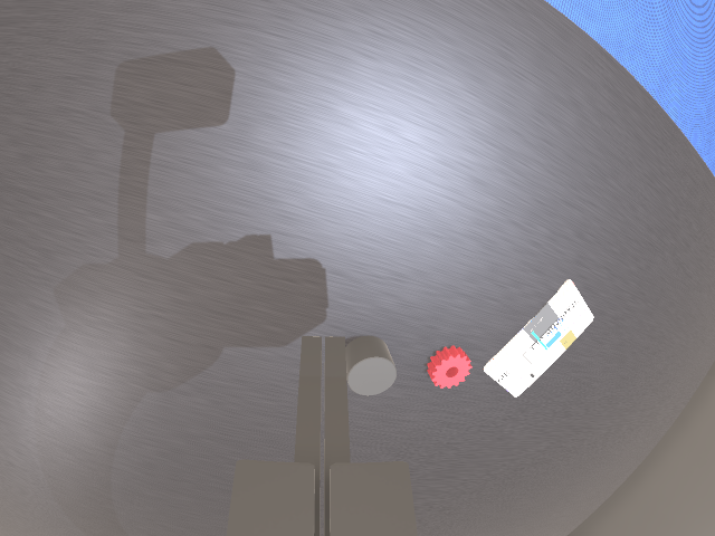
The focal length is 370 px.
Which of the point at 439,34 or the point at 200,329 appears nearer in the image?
the point at 439,34

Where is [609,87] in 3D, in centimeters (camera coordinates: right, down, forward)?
(16.0, -11.2, 17.2)

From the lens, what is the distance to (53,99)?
0.410 ft

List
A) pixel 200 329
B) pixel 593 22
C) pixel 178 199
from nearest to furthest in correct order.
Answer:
pixel 178 199 → pixel 200 329 → pixel 593 22

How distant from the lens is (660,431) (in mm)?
372

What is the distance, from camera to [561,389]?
0.263 meters

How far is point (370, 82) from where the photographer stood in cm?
15.4

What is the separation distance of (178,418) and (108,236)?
12.9 cm

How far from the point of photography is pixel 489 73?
16.0cm

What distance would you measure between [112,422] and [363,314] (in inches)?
7.79

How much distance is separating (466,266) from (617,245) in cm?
12.8

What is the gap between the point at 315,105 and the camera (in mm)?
155

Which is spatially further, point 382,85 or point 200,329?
point 200,329

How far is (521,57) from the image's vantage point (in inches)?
6.26

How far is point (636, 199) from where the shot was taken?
0.206 m

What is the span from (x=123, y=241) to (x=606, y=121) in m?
0.289

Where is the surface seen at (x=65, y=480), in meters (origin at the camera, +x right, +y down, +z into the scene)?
(-0.273, 0.205, 0.224)
